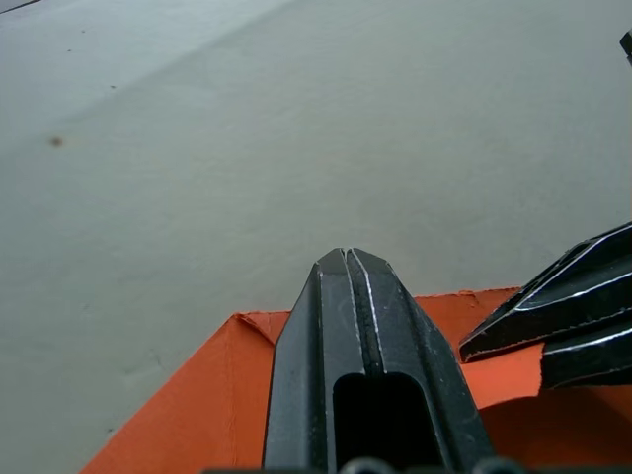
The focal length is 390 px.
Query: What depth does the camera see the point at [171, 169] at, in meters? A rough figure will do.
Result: 0.11 meters
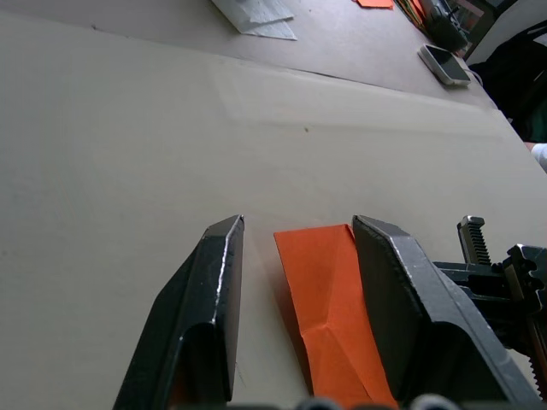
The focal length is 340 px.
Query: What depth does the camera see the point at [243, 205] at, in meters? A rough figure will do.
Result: 0.16 meters
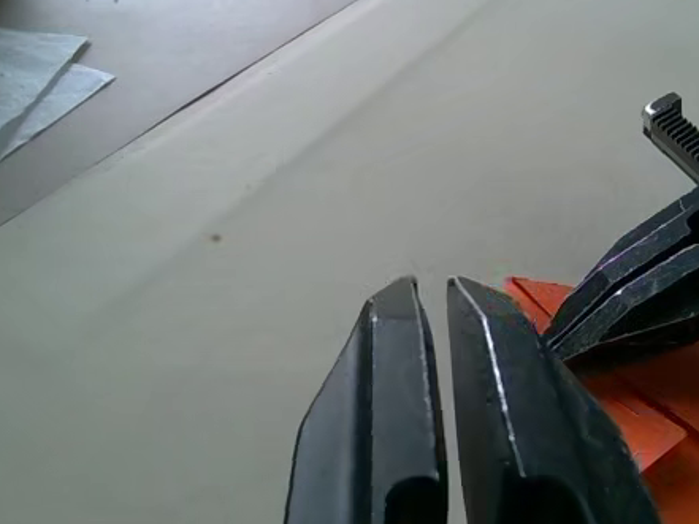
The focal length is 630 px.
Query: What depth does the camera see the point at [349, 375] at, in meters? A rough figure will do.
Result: 0.07 meters
